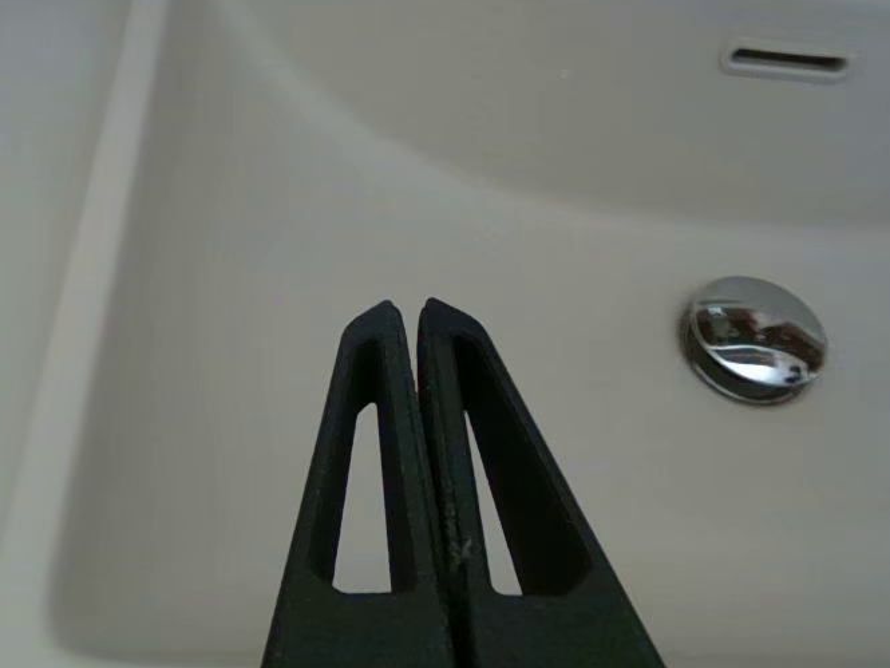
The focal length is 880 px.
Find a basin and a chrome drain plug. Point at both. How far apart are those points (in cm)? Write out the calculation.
Basin: pixel (414, 186), depth ~ 45.2 cm
Chrome drain plug: pixel (754, 338), depth ~ 42.4 cm
Offset across the image ~ 18.2 cm
Depth offset = 45.2 - 42.4 = 2.8 cm
Distance = sqrt(offset across the image**2 + depth offset**2) = sqrt(18.2**2 + 2.8**2) = 18.4 cm
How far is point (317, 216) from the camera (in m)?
0.422
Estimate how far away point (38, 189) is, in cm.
36.8
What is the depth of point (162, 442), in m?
0.308
